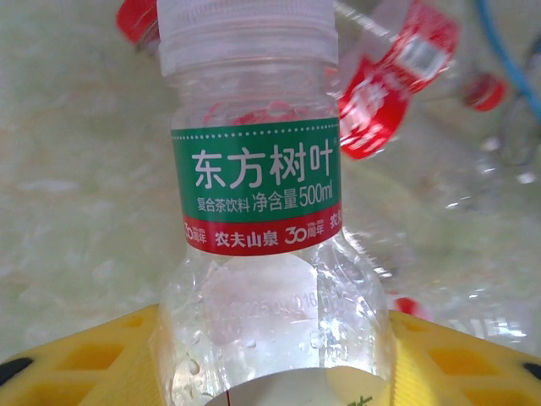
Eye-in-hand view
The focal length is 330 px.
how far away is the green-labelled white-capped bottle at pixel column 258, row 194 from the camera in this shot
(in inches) 2.6 inches.
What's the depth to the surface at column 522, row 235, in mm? 353 millimetres.
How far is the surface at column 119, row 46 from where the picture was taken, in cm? 21.3 centimetres.
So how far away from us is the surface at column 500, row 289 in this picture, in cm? 34.2 centimetres.
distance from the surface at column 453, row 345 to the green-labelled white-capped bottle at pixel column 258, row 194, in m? 0.052 metres.
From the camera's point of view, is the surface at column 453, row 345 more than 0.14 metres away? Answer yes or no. No.
